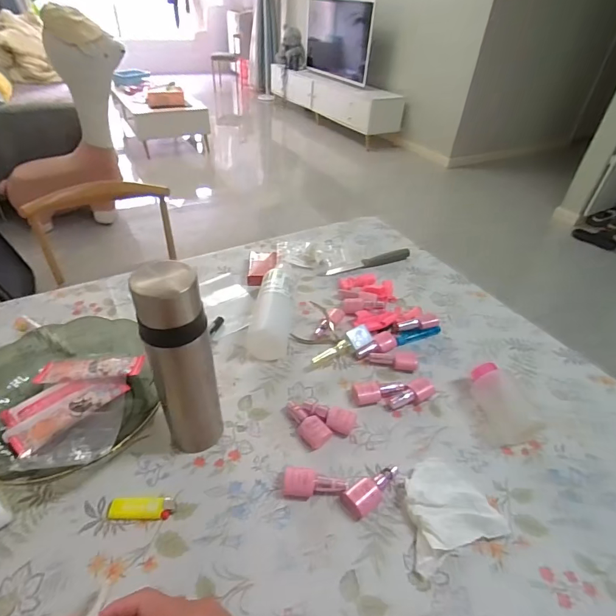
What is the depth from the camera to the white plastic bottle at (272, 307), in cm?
65.8
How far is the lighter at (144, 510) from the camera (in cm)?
41.6
